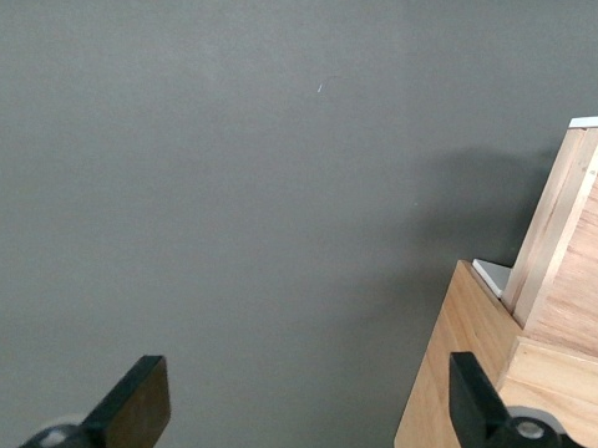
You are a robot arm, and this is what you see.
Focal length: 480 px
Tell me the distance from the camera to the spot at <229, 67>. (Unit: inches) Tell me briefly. The spot at <229, 67> sits about 21.0 inches away.
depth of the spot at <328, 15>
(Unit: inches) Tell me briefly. About 20.0 inches from the camera.
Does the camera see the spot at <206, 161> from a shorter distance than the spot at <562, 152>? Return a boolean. false
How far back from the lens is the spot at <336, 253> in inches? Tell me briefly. Close to 22.5 inches.
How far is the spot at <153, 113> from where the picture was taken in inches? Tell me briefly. About 21.8 inches from the camera.
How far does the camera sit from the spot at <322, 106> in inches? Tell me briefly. About 21.0 inches.
